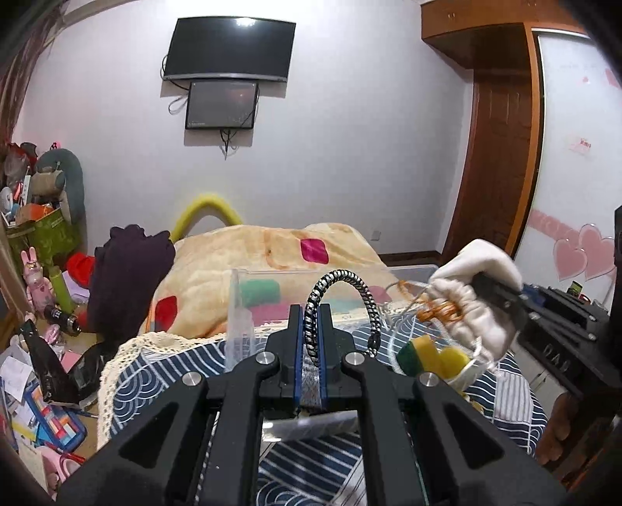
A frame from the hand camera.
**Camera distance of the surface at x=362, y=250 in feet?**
approx. 2.7 ft

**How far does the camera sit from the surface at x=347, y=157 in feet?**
approx. 4.9 ft

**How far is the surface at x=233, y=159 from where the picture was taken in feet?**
approx. 4.2 ft

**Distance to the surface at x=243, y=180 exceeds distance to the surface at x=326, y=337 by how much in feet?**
approx. 4.1 ft

